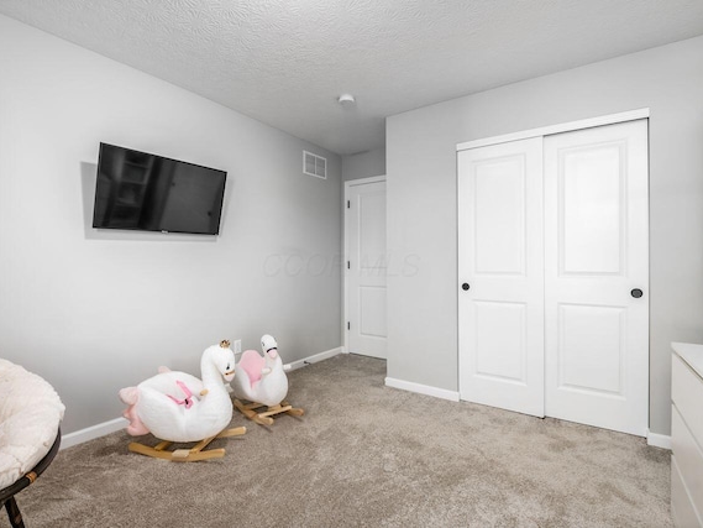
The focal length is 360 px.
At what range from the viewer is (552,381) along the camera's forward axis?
2.63 meters

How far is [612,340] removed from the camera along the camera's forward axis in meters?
2.43

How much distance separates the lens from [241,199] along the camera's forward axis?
10.5 feet

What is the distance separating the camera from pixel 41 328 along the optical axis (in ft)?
6.59

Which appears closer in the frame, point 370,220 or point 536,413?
point 536,413

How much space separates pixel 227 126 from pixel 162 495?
2687mm

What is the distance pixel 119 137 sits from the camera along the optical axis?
2.35m

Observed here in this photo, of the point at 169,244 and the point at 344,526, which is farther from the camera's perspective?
the point at 169,244

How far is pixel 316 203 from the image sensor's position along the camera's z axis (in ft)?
13.4

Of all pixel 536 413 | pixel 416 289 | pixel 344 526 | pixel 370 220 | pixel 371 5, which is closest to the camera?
pixel 344 526

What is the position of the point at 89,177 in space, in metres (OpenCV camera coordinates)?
(-1.64, -0.54, 2.21)

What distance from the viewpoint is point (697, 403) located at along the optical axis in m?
1.31

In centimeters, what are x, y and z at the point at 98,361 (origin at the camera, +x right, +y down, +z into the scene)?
(-163, 63, 226)

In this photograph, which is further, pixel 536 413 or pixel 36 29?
pixel 536 413

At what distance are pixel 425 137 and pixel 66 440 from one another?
3.30 metres

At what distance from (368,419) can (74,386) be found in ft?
6.22

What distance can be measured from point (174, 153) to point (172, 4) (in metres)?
1.08

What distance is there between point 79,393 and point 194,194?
1.51 m

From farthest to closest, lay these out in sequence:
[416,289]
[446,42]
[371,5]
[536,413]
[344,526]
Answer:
[416,289]
[536,413]
[446,42]
[371,5]
[344,526]

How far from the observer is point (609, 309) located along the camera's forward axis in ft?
8.00

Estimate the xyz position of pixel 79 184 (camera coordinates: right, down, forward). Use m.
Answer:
(-1.68, -0.49, 2.17)

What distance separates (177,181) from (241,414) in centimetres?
177

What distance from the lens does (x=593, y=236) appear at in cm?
248
